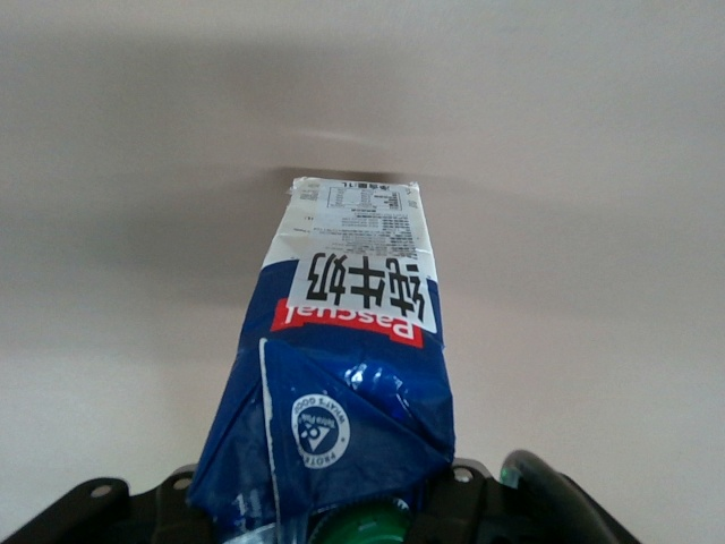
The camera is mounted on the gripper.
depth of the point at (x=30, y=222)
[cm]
about 30 cm

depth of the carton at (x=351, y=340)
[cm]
about 11 cm

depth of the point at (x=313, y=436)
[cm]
about 10 cm

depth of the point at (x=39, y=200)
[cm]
about 30 cm

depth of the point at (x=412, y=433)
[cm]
about 10 cm

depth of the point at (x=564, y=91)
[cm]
about 27 cm

